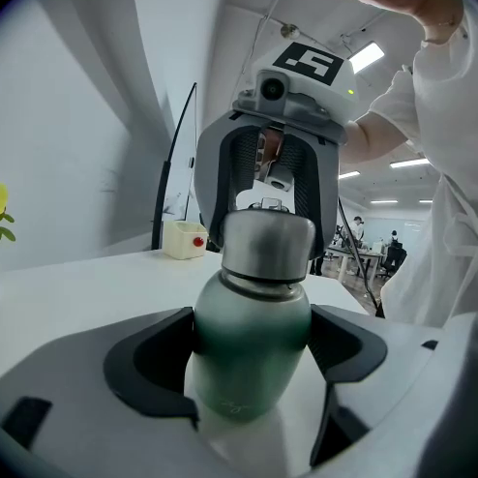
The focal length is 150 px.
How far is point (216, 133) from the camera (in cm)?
9.8
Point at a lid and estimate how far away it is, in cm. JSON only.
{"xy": [267, 244], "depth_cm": 7.4}
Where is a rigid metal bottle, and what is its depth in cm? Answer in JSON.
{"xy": [253, 316], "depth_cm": 7.1}
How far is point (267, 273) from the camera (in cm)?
7.5
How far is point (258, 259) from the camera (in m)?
0.075
